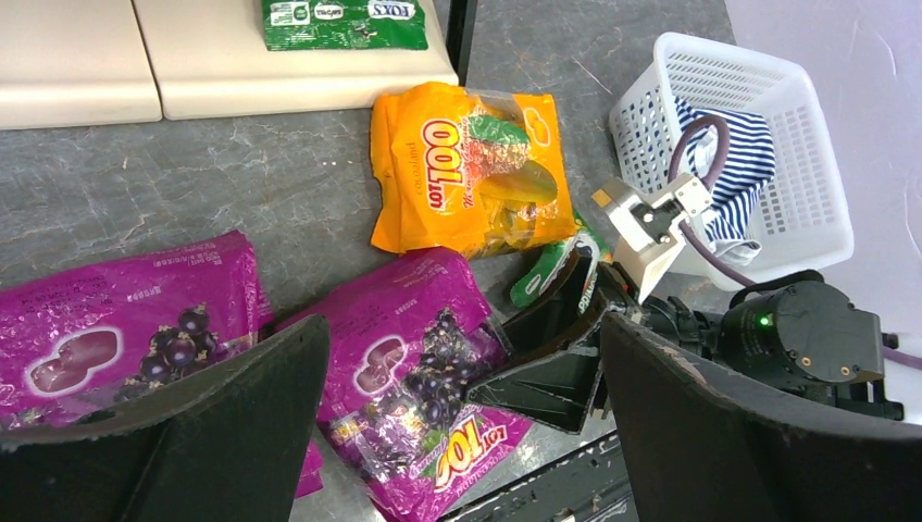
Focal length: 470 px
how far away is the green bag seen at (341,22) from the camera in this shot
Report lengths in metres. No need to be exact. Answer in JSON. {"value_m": 0.36}
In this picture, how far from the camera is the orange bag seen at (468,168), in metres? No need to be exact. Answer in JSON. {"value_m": 0.36}
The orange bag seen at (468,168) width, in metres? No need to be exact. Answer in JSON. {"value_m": 0.16}
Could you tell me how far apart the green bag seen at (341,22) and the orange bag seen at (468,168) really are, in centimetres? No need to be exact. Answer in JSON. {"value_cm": 15}
